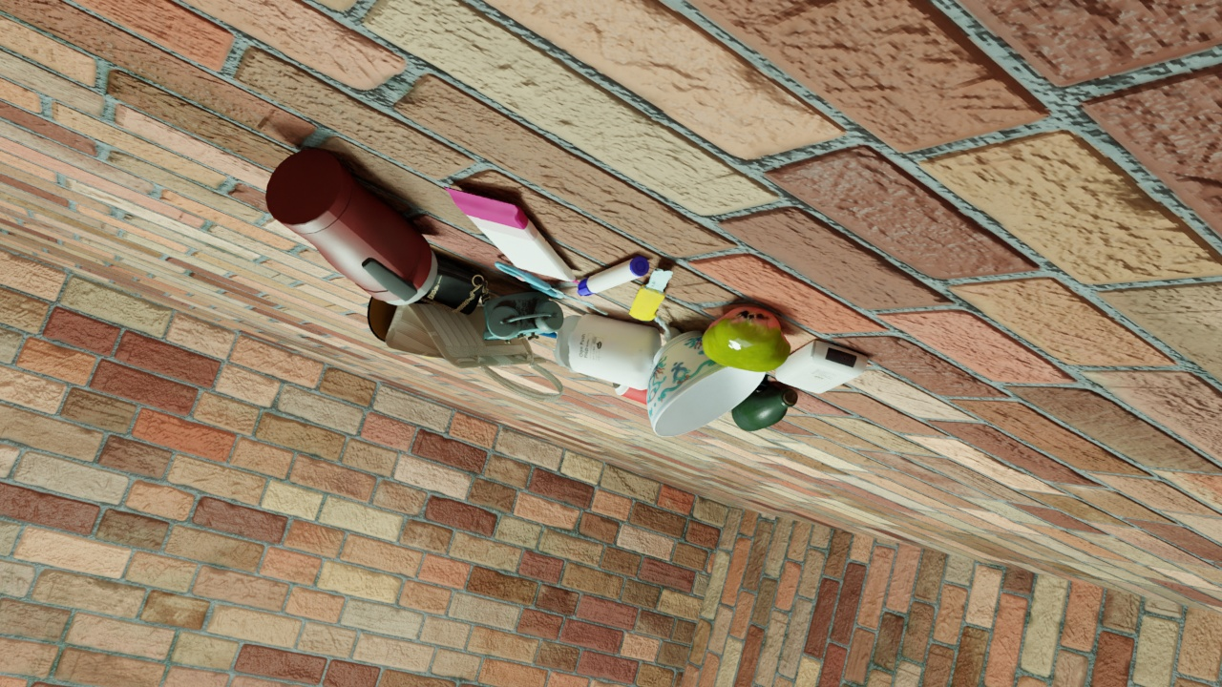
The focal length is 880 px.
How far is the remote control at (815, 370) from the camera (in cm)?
94.5
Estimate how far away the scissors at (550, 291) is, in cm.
96.2
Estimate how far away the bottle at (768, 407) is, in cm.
115.5
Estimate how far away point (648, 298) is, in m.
0.877
